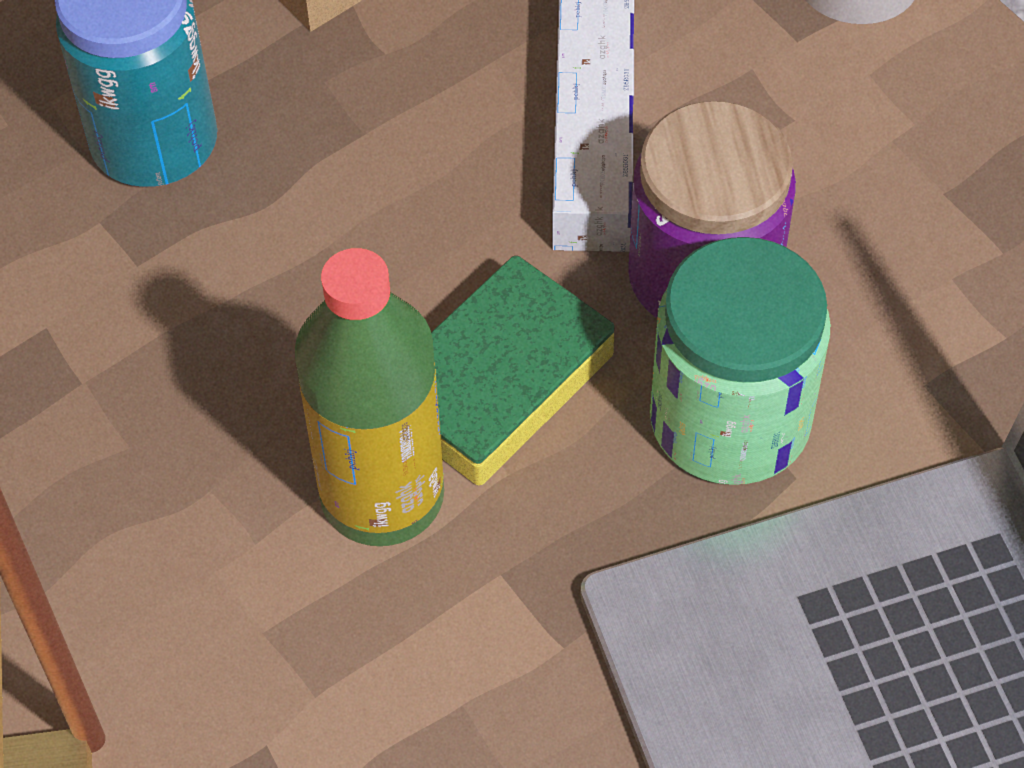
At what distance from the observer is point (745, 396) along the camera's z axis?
108.5 centimetres

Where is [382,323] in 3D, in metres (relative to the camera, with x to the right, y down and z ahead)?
(-0.059, -0.027, 1.014)

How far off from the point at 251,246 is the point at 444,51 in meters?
0.18

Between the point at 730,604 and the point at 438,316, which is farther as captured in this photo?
the point at 438,316

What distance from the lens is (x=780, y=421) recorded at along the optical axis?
43.84 inches

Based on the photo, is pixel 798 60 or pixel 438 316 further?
pixel 798 60

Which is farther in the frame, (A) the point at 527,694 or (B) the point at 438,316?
(B) the point at 438,316

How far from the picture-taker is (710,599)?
44.02 inches

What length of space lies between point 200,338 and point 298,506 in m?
0.12

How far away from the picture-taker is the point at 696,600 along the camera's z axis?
1.12 meters

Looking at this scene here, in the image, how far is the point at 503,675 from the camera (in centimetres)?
111.1

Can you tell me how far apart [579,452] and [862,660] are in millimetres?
187

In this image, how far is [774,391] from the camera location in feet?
3.56

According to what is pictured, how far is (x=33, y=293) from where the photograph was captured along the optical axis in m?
1.24

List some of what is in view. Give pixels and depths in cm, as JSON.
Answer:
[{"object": "sponge", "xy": [511, 364], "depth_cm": 117.2}]

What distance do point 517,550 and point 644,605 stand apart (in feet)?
0.25

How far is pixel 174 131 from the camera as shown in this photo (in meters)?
1.23

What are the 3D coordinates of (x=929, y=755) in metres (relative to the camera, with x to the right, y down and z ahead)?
(0.201, 0.178, 1.072)
